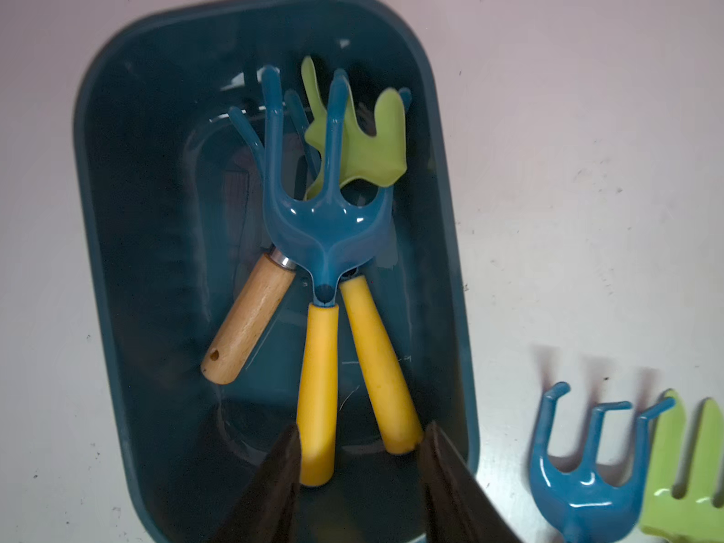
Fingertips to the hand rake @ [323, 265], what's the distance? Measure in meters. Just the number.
0.092

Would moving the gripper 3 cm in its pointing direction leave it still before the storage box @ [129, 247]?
yes

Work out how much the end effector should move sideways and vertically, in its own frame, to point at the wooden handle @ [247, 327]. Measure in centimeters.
left by 6.9 / down by 2.6

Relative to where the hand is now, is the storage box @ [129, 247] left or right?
left

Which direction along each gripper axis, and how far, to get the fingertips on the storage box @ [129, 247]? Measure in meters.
left by 0.115 / up by 0.029 / forward by 0.079

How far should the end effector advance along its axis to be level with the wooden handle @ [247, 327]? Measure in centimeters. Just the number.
9.1

